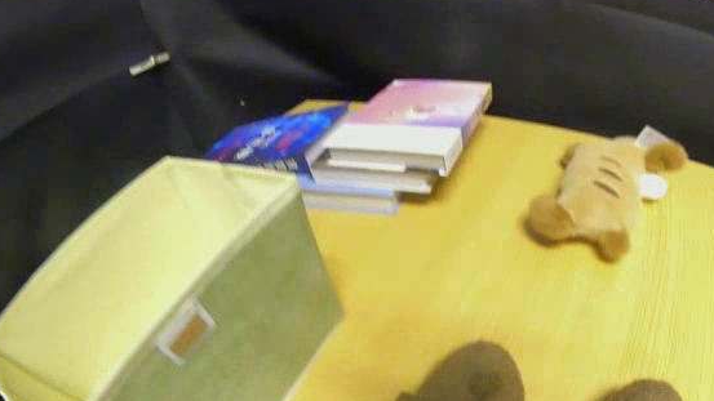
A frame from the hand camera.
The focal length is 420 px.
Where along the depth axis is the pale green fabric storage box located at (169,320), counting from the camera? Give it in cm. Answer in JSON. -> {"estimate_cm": 23.1}
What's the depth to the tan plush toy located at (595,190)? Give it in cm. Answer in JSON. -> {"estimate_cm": 39.7}
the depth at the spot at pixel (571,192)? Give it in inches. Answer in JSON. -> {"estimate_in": 16.0}
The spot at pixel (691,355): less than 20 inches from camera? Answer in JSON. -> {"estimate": true}
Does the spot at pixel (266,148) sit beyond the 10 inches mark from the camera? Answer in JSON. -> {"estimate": true}
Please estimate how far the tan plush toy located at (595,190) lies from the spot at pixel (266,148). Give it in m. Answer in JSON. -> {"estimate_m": 0.446}
